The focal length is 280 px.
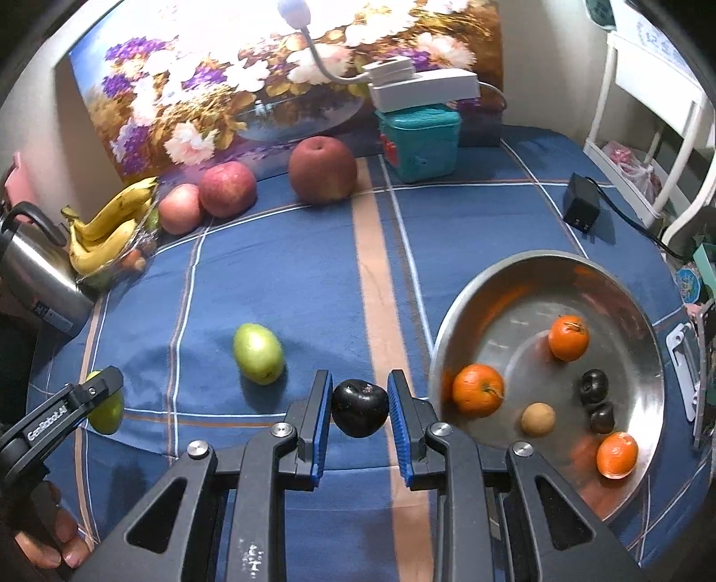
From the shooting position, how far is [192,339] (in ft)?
0.783

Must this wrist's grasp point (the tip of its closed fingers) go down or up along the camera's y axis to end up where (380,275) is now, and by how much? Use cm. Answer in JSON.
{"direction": "up", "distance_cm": 6.5}

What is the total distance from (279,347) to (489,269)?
0.170 meters

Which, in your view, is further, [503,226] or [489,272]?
[503,226]

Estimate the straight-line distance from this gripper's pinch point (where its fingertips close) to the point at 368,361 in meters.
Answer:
0.075

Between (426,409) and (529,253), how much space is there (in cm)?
17.2

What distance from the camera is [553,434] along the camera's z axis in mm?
154

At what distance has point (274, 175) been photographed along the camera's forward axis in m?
0.344

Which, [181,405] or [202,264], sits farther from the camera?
[202,264]

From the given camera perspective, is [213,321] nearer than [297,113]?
Yes

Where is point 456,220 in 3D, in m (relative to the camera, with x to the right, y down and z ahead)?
(0.101, -0.088, 0.255)

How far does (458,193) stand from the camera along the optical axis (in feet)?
0.900

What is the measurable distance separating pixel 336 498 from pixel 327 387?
115 mm

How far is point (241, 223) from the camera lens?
30.2 cm

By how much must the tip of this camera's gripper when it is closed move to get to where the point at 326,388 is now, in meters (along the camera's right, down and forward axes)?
(-0.013, -0.004, -0.021)

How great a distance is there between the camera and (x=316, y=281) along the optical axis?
0.795ft

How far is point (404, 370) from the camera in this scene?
19.6cm

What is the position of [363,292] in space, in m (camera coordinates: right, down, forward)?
(0.006, -0.013, 0.230)

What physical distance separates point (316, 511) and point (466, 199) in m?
0.326

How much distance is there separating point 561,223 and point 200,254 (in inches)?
16.89

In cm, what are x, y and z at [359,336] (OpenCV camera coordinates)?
(0.2, 2.3, 21.3)

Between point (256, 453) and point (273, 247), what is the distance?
0.238m

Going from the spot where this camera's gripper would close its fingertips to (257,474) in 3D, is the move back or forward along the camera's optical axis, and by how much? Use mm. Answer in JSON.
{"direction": "back", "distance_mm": 71}

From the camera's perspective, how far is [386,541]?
140mm

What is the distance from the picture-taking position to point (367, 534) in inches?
5.71

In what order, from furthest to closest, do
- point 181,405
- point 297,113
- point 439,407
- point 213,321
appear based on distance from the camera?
1. point 297,113
2. point 213,321
3. point 181,405
4. point 439,407

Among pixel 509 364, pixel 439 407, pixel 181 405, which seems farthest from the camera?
pixel 181 405
